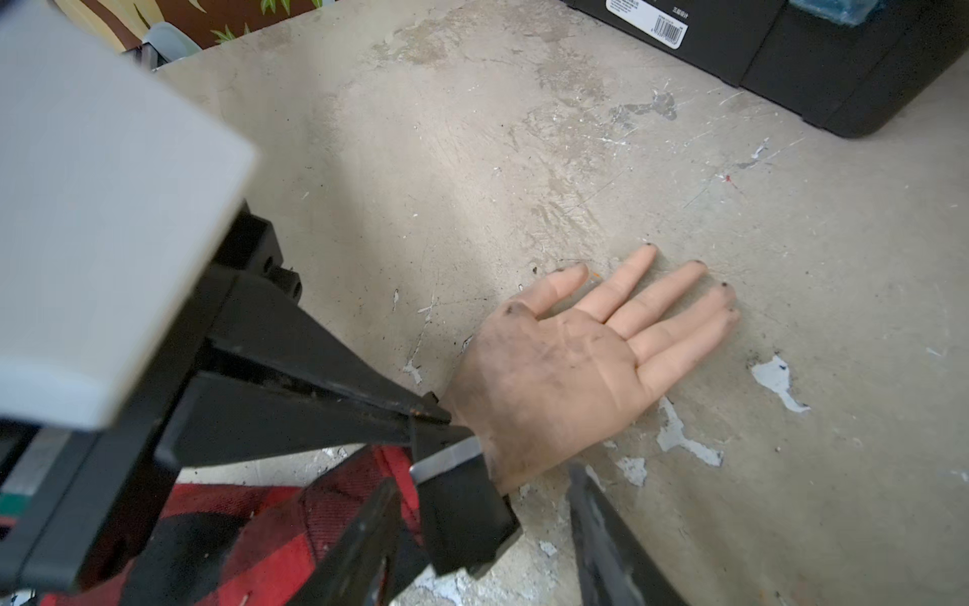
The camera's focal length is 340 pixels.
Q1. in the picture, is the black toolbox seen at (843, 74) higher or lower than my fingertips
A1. Higher

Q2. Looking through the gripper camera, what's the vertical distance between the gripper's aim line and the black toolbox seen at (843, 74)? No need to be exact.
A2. 11 cm up

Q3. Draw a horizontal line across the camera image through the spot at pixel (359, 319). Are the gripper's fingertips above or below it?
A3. Below

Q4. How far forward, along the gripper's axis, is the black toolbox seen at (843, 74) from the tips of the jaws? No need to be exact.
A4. Roughly 22 cm

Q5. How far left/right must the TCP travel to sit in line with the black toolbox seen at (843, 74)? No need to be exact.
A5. 25 cm right

